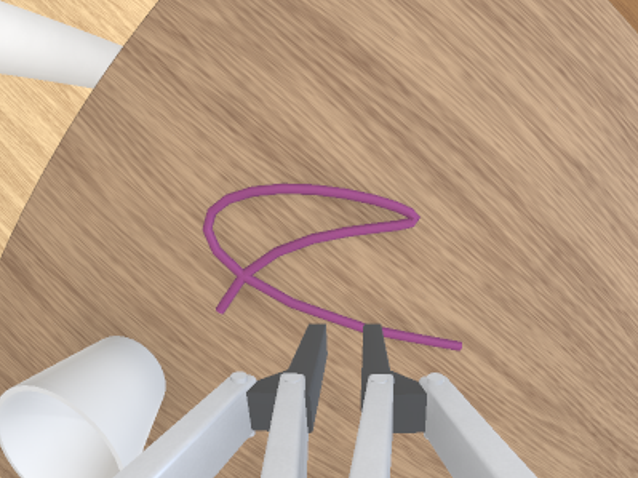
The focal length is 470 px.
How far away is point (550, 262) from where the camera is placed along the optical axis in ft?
0.858

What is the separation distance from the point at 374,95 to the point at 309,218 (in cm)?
7.8

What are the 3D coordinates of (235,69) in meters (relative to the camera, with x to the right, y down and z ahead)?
(-0.049, -0.096, 0.252)

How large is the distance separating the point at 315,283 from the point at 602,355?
0.659 feet

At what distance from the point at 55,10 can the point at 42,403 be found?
1351 millimetres

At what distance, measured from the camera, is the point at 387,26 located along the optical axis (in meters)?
0.241

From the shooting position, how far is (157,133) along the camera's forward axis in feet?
0.861

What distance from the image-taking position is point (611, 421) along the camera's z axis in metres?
0.282

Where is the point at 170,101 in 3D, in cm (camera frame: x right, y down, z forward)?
(-8.8, -8.0, 25.8)

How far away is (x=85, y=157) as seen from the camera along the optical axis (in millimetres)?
268

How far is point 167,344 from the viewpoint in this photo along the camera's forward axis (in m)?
0.289

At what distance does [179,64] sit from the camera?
253 mm

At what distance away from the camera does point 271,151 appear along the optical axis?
26.0 centimetres

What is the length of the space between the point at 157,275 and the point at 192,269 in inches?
0.97

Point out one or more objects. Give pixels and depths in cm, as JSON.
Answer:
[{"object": "cup", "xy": [63, 440], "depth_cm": 24.8}]
